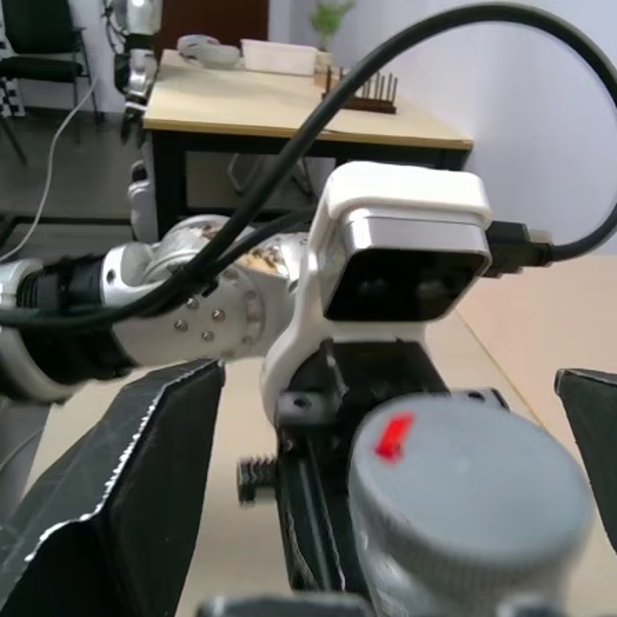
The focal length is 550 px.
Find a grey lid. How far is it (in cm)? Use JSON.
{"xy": [483, 500], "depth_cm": 9.7}
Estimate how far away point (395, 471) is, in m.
0.100
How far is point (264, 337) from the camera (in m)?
0.253
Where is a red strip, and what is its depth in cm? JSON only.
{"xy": [388, 449], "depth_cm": 10.6}
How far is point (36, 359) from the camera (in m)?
0.248
